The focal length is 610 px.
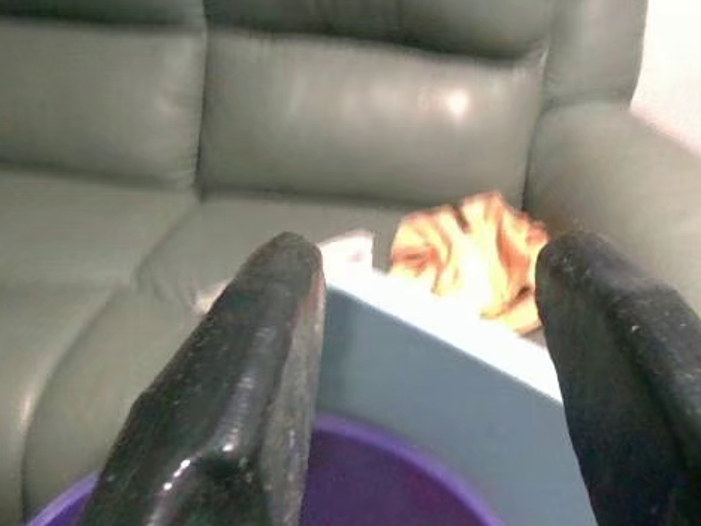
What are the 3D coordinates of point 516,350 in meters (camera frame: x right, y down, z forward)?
(0.101, 0.053, 0.365)

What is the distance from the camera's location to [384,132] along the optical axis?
35.51 inches

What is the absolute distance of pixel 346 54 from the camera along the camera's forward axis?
92.3 centimetres

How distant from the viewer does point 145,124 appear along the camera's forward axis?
93.9 centimetres

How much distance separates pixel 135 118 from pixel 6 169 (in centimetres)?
21.4

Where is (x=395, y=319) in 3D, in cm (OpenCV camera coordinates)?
(3.0, 3.6, 39.8)

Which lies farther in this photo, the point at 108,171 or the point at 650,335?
the point at 108,171

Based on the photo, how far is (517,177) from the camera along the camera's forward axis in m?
0.930

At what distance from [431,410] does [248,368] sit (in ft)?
1.171

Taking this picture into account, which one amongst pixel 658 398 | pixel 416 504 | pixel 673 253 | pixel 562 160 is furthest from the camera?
pixel 562 160

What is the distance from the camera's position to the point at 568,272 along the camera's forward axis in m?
0.087

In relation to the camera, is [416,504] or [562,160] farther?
[562,160]

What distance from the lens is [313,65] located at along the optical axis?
0.920m

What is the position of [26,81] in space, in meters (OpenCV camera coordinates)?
(-0.488, -0.275, 0.931)

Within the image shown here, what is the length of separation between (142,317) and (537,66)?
68.2 centimetres

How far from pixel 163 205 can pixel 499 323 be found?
522 mm

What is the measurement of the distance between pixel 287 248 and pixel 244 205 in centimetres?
84.9

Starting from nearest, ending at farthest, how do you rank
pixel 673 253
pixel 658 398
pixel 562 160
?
pixel 658 398, pixel 673 253, pixel 562 160

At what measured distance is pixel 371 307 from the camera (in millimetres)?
406

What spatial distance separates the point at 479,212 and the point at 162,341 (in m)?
0.452

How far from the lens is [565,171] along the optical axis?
0.849 meters

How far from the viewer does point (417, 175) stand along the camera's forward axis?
91.1 centimetres

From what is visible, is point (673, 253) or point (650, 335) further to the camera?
point (673, 253)
